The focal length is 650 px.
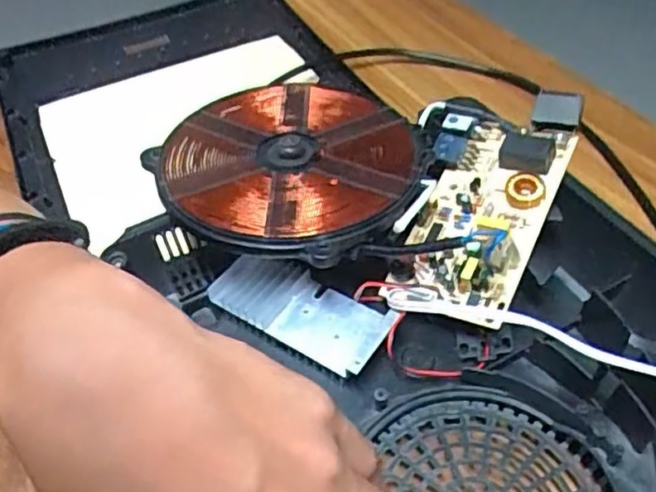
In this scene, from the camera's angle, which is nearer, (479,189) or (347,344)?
(347,344)

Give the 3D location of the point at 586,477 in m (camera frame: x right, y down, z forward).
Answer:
(0.123, 0.110, 0.308)

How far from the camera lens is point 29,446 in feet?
0.586

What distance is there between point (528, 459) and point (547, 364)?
0.170 feet

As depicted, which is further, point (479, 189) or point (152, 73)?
point (152, 73)

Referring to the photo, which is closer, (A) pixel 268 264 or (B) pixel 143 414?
(B) pixel 143 414

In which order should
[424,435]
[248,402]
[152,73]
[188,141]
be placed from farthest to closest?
[152,73] → [188,141] → [424,435] → [248,402]

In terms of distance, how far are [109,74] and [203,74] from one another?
9.0 cm

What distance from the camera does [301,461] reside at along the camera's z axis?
0.651 ft

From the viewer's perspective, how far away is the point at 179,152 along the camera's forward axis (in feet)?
1.329

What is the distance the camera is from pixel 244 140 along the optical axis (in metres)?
0.409

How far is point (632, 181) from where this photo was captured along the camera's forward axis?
1.435 ft

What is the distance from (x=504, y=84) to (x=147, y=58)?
341 millimetres

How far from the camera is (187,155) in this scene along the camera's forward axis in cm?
40.2

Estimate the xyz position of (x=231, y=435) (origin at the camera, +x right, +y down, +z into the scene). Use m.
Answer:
(-0.028, 0.055, 0.188)

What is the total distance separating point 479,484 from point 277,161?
0.688 feet

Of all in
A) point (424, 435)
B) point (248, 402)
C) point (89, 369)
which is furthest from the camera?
point (424, 435)

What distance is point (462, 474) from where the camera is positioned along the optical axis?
0.312 metres

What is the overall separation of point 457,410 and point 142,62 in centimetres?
46.7

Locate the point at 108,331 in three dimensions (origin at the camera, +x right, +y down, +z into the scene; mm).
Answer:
(-61, 24, 179)

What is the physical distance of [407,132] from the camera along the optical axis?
39.8 centimetres

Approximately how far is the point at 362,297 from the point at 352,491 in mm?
164

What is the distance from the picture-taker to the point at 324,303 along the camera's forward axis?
1.208ft
